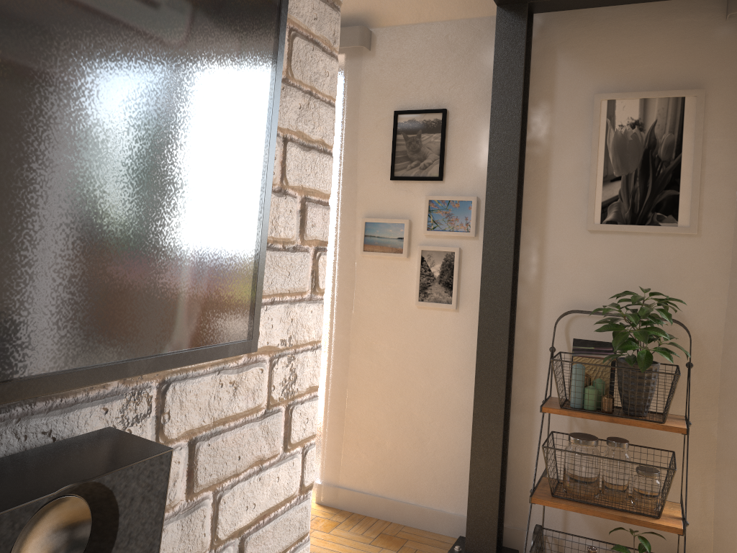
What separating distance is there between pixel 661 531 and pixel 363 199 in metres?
1.91

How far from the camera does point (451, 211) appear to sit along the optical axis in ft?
9.63

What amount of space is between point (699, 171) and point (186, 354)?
2.47 metres

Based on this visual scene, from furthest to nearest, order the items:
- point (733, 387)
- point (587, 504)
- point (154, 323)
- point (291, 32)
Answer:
point (733, 387)
point (587, 504)
point (291, 32)
point (154, 323)

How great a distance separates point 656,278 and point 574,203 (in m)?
0.45

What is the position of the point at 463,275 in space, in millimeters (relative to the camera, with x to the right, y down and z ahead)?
(437, 119, 2920)

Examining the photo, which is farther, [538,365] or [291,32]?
[538,365]

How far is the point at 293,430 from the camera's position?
88 centimetres

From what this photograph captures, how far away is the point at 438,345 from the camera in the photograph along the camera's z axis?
2.96 meters

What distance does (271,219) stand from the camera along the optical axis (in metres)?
0.81

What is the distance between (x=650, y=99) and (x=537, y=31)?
577mm

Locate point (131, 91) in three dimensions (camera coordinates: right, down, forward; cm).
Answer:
(-18, -12, 49)

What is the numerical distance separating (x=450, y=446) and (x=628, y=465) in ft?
2.81

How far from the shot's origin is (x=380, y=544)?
9.11 feet

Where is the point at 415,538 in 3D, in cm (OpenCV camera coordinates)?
(21, 130, 286)

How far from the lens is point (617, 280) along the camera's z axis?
265 cm

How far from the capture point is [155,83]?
1.67 ft

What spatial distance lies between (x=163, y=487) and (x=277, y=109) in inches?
14.9

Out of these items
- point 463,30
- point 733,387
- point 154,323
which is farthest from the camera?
point 463,30

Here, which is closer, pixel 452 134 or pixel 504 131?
pixel 504 131

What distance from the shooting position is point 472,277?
2904 mm

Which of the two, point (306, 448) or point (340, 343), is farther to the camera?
point (340, 343)

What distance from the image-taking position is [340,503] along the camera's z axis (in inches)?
123
